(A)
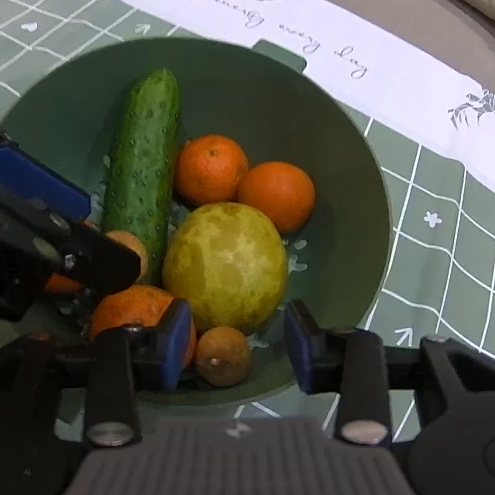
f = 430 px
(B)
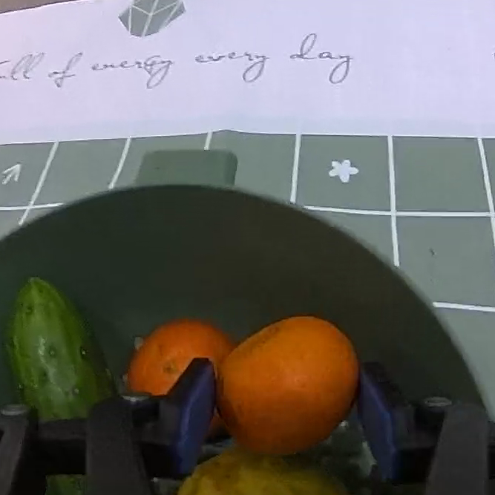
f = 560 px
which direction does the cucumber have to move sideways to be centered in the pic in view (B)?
Right
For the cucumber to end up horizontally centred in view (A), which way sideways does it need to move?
Right
